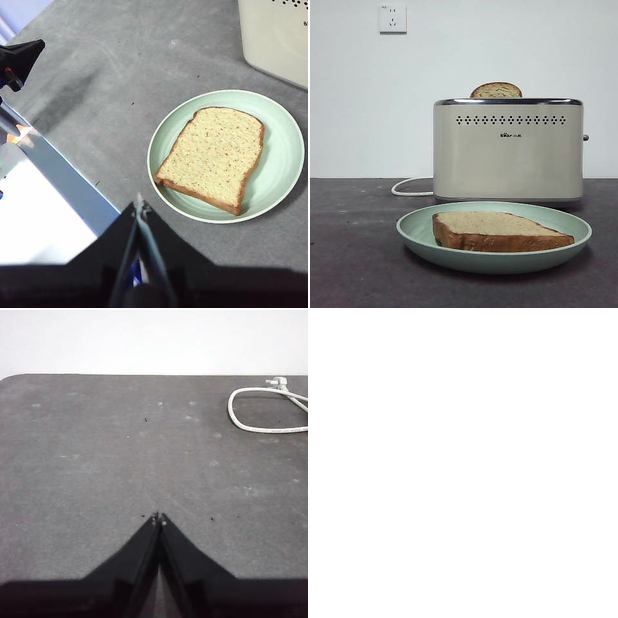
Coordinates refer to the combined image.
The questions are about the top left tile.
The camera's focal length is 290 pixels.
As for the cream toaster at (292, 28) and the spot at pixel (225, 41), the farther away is the spot at pixel (225, 41).
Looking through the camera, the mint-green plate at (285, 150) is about 37.5 cm away.
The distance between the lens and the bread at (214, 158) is 38.4 cm.
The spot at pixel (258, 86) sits 44.1 cm from the camera.
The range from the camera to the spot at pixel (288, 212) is 34.5 cm.
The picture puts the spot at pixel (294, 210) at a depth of 34.5 cm.
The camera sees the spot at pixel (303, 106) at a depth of 40.4 cm.
